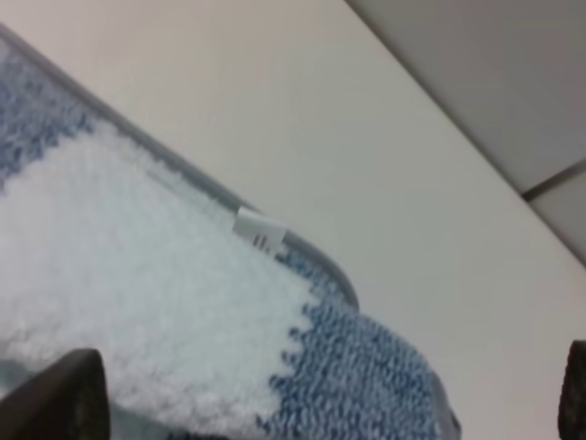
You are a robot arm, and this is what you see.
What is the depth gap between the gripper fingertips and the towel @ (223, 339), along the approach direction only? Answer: 1.4 in.
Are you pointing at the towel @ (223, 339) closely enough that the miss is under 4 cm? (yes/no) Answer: Yes.
